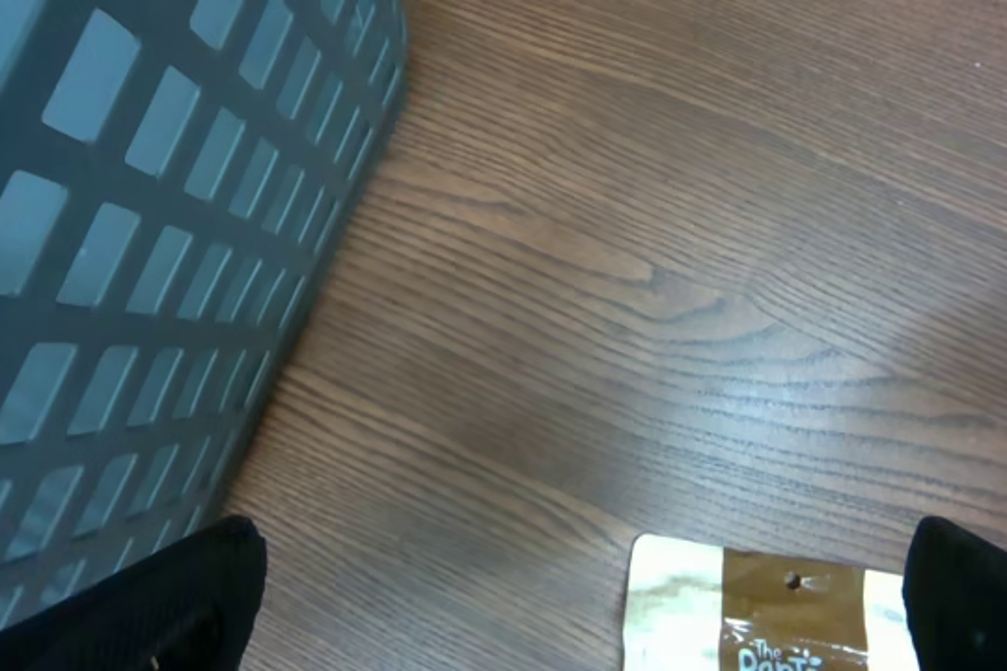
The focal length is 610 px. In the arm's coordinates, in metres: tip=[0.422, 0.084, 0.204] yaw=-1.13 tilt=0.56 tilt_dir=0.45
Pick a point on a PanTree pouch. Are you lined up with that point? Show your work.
PanTree pouch: pixel (730, 612)
Where the gripper would land: (575, 447)
Offset right in the image ≈ 0.072 m
Offset up in the image ≈ -0.074 m
Image right, in the arm's axes = (cos(yaw), sin(yaw)) = (cos(-1.13), sin(-1.13)) = (0.427, -0.904)
Image up, in the arm's axes = (-sin(yaw), cos(yaw)) = (0.904, 0.427)
Move = offset right · image right + offset up · image up = 0.072 · (0.427, -0.904) + (-0.074) · (0.904, 0.427) = (-0.036, -0.097) m
New position = tip + move = (0.422, 0.084) + (-0.036, -0.097) = (0.386, -0.013) m
Length of the move = √((-0.036)² + (-0.097)²) = 0.103 m
Lined up (within 0.02 m)? 0.103 ≥ 0.02, so no
